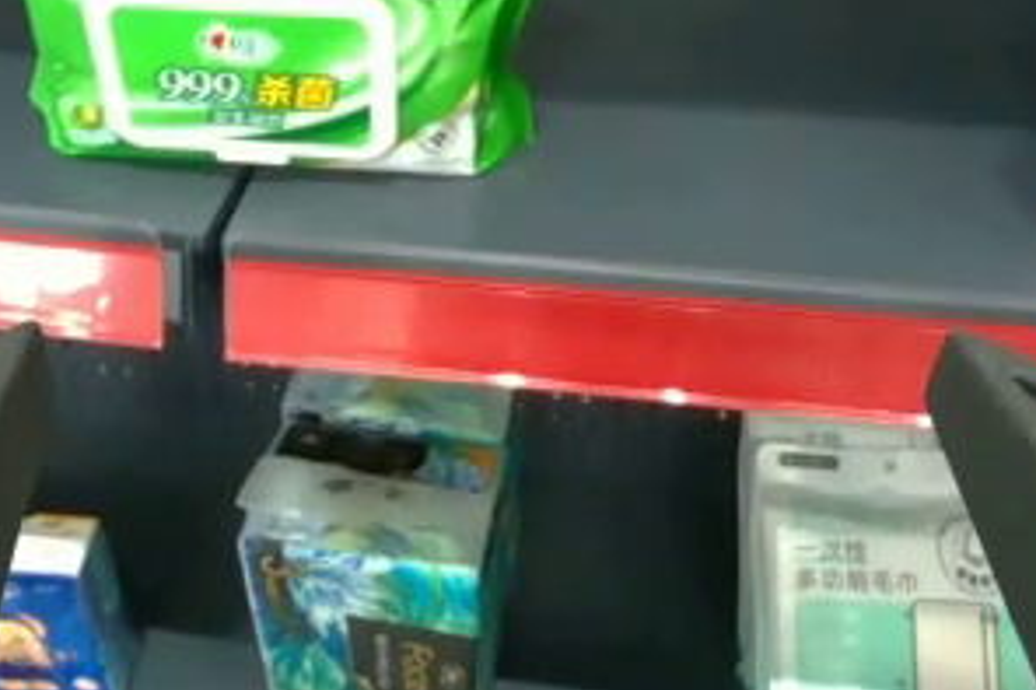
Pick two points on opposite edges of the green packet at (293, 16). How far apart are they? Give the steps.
Actual size ≈ 18.3 cm
Endpoints: (29, 6), (519, 26)
Apparent size = √((519 − 29)² + (26 − 6)²) = 490 px
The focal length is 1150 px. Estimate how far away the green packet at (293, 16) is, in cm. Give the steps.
Depth = focal length × actual size / apparent size = 1150 × 18.3 / 490 = 42.9 cm
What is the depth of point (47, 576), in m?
0.64
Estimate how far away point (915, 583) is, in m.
0.69
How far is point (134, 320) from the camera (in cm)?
44.4
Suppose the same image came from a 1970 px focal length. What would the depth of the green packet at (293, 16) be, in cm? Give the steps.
Depth = focal length × actual size / apparent size = 1970 × 18.3 / 490 = 73.6 cm
